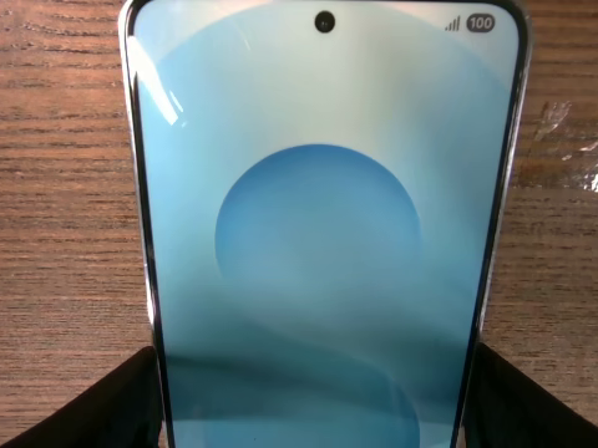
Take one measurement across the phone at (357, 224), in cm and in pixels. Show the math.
Physical size ≈ 6.7 cm
Endpoints: (142, 224), (497, 224)
Size in pixels = 497 − 142 = 355 px
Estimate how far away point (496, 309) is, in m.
0.09
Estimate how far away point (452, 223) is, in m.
0.07
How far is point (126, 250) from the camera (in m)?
0.09
